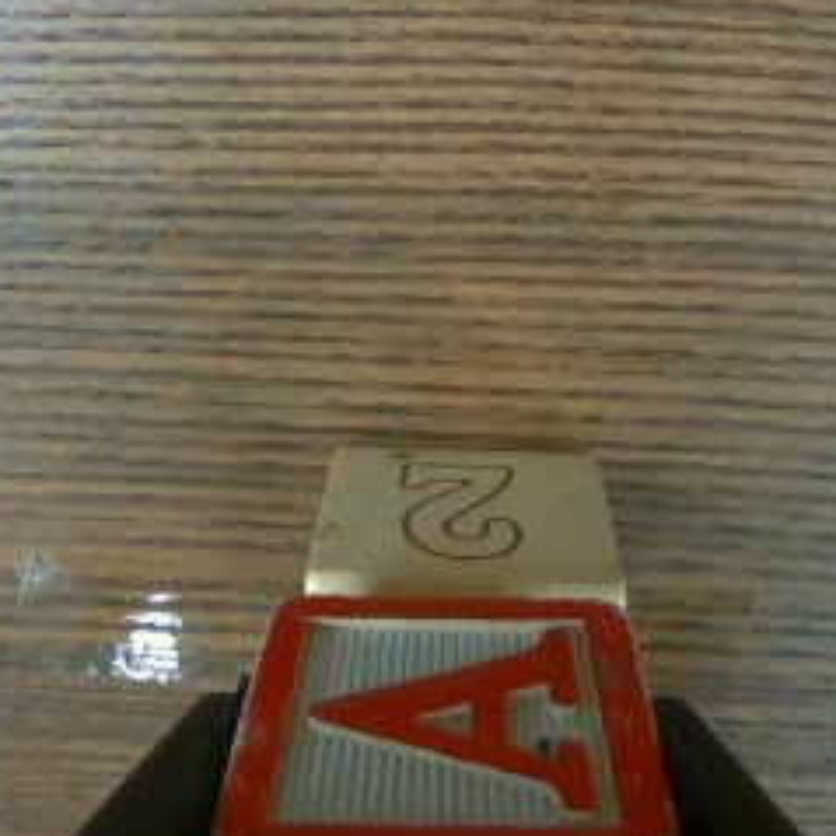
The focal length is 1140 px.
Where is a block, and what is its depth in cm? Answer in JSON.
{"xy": [449, 519], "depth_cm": 11.3}
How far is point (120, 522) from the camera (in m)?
0.137
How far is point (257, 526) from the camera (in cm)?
13.7
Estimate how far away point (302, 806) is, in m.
0.072
